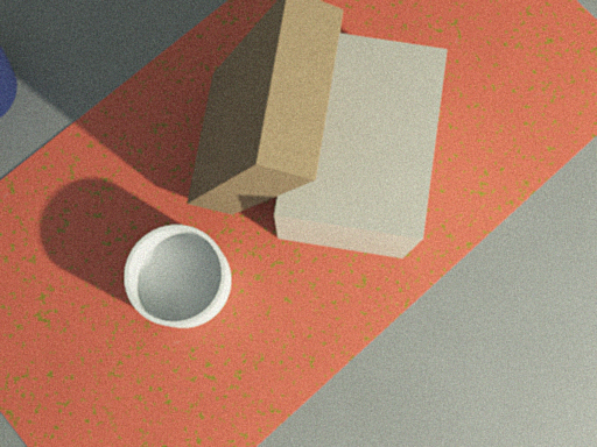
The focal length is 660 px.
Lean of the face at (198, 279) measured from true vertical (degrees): 90
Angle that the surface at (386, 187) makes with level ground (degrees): 0
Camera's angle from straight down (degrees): 11
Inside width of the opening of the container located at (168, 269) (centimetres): 5.2
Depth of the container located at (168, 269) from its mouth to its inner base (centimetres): 2.3
